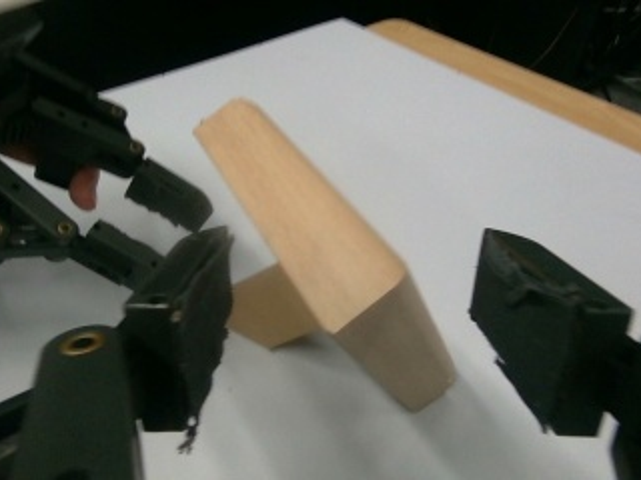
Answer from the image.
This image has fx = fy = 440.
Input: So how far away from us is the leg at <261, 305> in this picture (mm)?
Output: 212
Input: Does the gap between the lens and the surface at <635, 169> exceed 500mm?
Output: no
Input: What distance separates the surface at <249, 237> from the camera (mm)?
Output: 298
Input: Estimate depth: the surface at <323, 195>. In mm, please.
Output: 146
